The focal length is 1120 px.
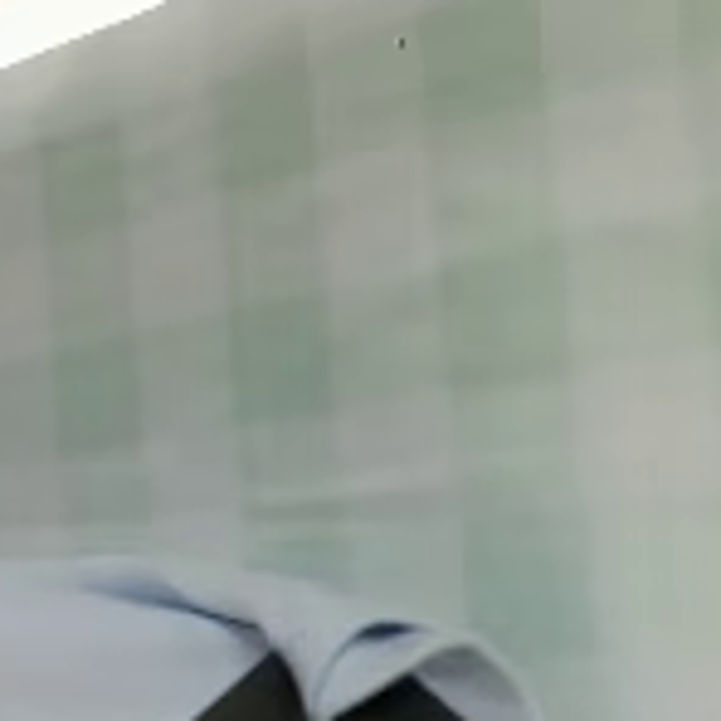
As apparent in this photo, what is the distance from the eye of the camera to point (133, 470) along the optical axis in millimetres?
398

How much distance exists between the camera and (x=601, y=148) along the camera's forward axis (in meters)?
0.341

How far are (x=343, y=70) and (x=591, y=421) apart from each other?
14.5 centimetres

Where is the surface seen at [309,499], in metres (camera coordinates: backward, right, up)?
(-0.367, -0.017, -0.046)

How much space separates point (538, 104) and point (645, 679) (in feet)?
0.572

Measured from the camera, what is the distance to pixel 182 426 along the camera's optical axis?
0.393 m

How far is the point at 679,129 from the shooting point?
0.336m

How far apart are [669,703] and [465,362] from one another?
11.7 centimetres

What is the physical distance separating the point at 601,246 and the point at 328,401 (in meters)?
0.099

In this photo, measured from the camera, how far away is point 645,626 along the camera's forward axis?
12.60 inches

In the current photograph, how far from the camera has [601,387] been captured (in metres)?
0.332

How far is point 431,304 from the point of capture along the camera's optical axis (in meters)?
0.357

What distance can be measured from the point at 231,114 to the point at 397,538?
0.158m

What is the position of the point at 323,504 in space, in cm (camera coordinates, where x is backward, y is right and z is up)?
(-36.5, -1.2, -4.7)

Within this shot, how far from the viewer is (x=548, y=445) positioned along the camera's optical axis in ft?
1.103

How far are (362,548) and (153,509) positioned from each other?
0.082 meters

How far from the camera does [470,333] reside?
0.351 metres

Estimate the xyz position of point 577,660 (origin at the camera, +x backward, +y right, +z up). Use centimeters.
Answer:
(-32.7, 6.4, -8.8)
